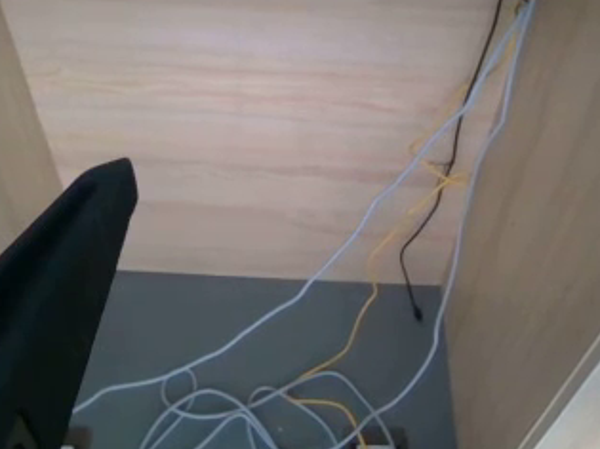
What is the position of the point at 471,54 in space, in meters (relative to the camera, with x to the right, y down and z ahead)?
(0.257, -0.255, 0.949)

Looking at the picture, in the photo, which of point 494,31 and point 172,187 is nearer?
point 494,31

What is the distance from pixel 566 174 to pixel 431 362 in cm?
61.5

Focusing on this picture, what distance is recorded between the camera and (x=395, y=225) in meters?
1.240

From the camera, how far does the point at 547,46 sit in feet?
2.664

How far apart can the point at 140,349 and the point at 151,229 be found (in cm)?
23.3

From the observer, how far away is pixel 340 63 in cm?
98.3

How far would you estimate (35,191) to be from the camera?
110.7 centimetres

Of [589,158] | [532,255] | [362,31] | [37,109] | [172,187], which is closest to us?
[589,158]

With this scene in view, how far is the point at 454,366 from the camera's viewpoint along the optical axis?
3.981ft

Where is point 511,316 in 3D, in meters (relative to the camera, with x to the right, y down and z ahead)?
(0.302, 0.132, 0.910)

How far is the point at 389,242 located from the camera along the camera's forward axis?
50.03 inches

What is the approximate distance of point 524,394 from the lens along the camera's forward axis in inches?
33.29

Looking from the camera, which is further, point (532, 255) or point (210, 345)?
point (210, 345)

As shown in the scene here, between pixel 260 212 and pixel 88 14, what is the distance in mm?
473

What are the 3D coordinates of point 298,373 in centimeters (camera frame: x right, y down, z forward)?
(-0.2, 28.6, 124.7)

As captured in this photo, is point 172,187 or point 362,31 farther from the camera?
point 172,187

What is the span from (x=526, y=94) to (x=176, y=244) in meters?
0.761

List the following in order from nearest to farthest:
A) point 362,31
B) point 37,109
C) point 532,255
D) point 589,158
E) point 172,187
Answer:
1. point 589,158
2. point 532,255
3. point 362,31
4. point 37,109
5. point 172,187

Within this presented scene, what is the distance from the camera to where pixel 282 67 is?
997mm

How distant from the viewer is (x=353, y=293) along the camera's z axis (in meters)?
1.352

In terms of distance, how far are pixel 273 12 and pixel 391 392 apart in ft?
2.374

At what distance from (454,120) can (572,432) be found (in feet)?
1.650
